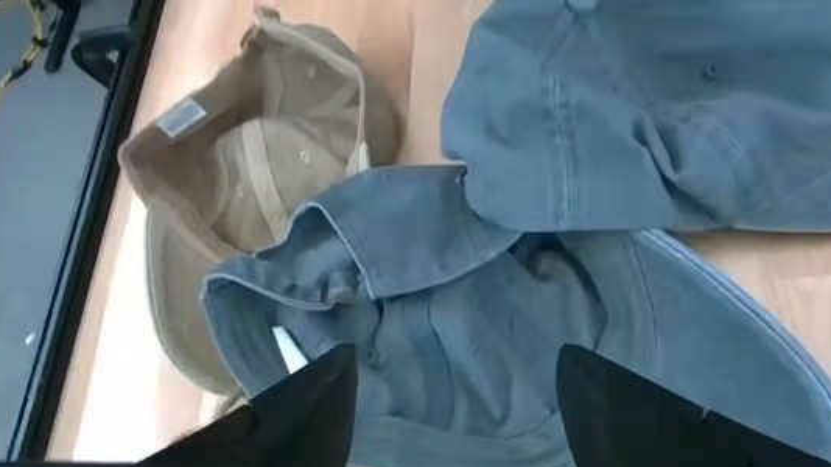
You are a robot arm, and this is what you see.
Which way and how far, horizontally and vertically, to line the fingers up with the tan hat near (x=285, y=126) in inches? No need to be exact.
Answer: Left: 4 inches / up: 2 inches.
tcp to the tan hat along the approach axis, how far
In inches, please. No need to be exact.
Answer: 11 inches.
